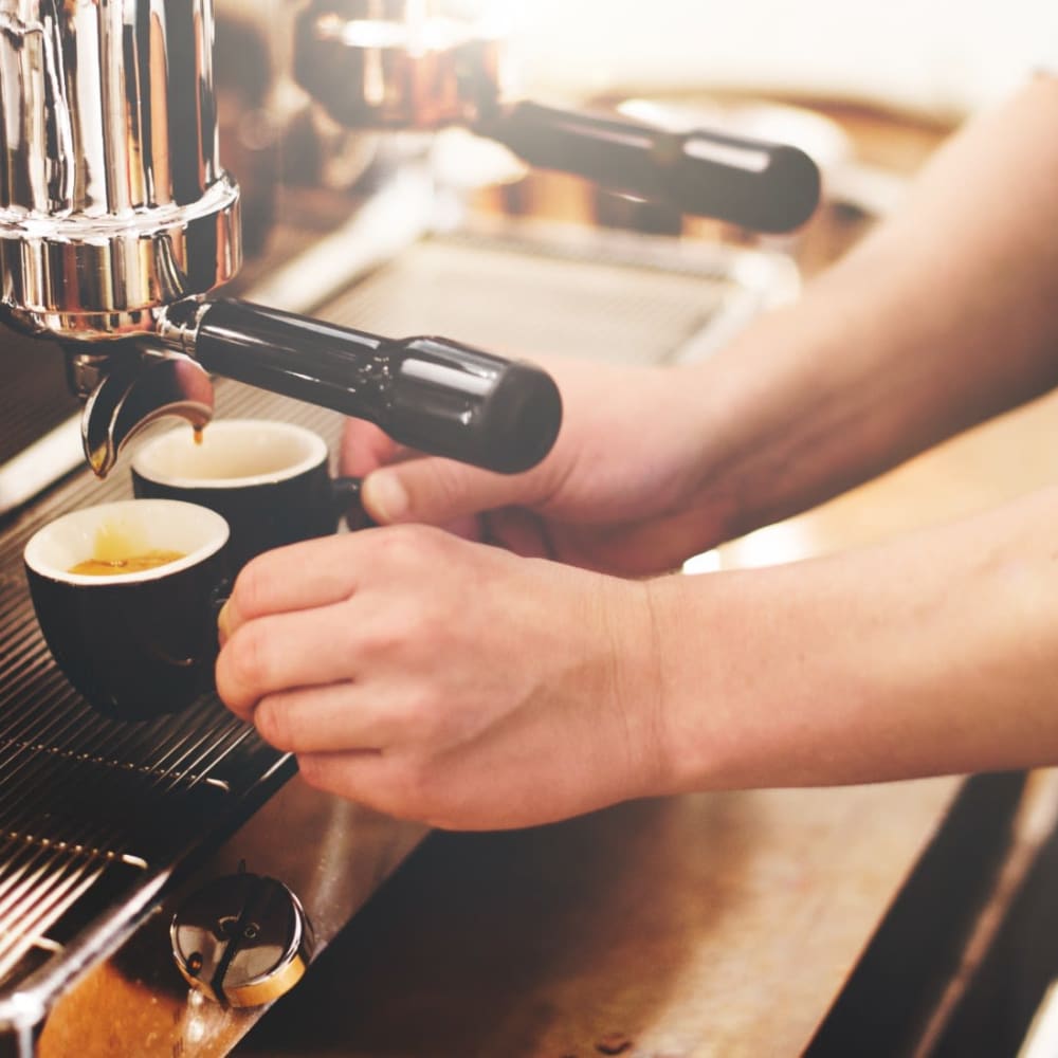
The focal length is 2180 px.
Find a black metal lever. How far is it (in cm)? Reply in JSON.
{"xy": [389, 382], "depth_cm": 61.3}
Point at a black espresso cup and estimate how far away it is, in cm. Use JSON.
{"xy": [249, 480], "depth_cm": 73.2}
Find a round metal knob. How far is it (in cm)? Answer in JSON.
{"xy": [242, 940], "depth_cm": 63.4}
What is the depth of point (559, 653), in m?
0.64
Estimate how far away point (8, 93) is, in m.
0.60
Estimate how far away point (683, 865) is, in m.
0.77
